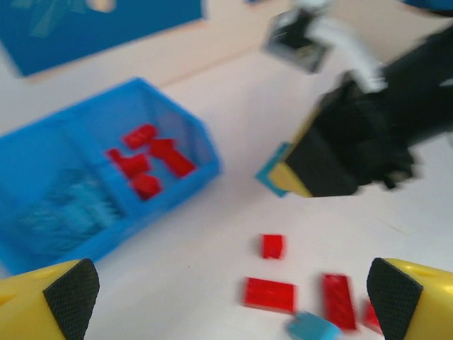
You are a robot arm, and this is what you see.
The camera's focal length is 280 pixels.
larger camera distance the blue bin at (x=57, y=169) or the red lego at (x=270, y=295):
The blue bin.
